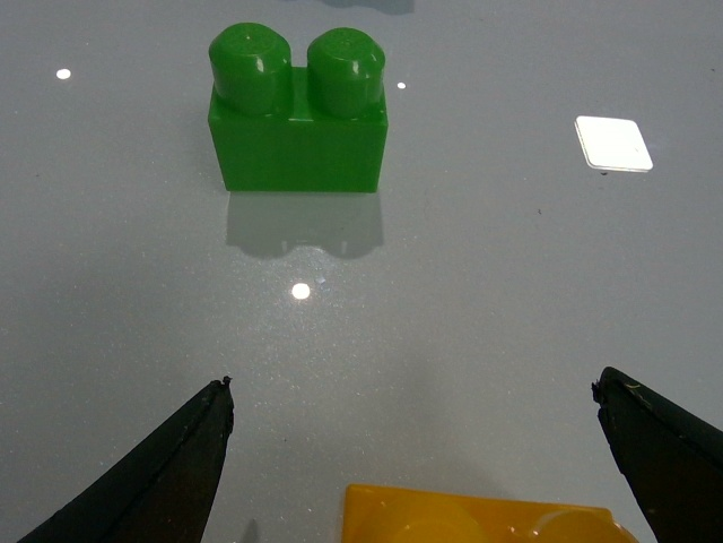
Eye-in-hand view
* **the yellow block at pixel (x=486, y=517) camera distance (inches):** 4
* **pixel (x=513, y=154) vs pixel (x=414, y=524) closest:** pixel (x=414, y=524)
* **estimated depth of pixel (x=432, y=232) (inches):** 7
* **camera-nearest of pixel (x=635, y=59) and pixel (x=329, y=178):** pixel (x=329, y=178)
* **pixel (x=609, y=82) distance to camera (inches):** 10
